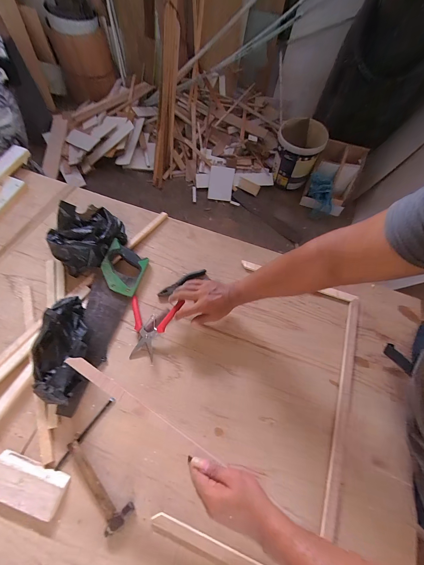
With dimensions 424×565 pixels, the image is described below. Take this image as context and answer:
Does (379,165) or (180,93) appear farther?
(180,93)

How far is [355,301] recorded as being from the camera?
0.66 metres

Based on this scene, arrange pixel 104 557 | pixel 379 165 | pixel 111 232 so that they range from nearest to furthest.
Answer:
pixel 104 557 < pixel 111 232 < pixel 379 165

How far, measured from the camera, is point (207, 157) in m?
1.71

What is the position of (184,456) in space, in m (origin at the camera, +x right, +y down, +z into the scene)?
(-0.059, 0.374, 0.522)

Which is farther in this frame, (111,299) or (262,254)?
(262,254)

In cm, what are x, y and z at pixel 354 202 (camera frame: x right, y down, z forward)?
(91.8, -51.5, 156.9)

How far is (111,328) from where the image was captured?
0.62 meters

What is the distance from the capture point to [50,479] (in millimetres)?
485

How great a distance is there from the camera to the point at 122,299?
2.108 feet

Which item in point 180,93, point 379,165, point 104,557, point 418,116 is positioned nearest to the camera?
point 104,557

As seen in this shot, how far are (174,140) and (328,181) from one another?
1072 millimetres

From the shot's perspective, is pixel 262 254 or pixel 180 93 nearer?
pixel 262 254

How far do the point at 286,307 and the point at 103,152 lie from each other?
163.9 cm

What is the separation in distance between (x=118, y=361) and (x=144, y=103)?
1899 millimetres

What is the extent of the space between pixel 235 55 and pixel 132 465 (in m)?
2.14

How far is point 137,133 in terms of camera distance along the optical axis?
1.70 metres

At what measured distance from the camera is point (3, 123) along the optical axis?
0.86 metres

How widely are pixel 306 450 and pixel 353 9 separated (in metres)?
2.15

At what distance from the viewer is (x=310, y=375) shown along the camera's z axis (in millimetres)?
591

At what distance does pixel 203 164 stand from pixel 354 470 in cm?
172.3

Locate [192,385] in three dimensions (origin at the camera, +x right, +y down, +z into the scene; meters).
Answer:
(-0.046, 0.245, 0.578)

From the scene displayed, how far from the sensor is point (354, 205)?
158.1cm
